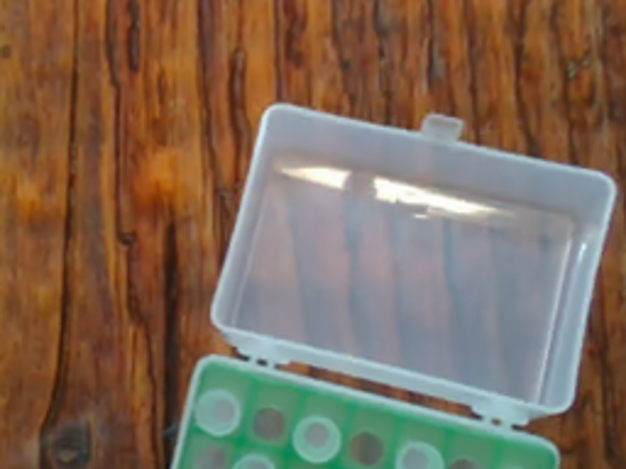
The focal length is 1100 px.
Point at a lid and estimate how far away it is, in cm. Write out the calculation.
Location: (407, 274)
Opposite edges: (241, 211), (590, 299)
Size in pixels = sqrt((590 - 241)^2 + (299 - 211)^2) = 360 px
Physical size ≈ 15.1 cm
Depth = focal length * physical size / size in pixels = 1100 * 15.1 / 360 = 46.1 cm
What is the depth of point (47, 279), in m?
0.524
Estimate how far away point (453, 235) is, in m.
0.486
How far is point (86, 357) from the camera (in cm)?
52.1
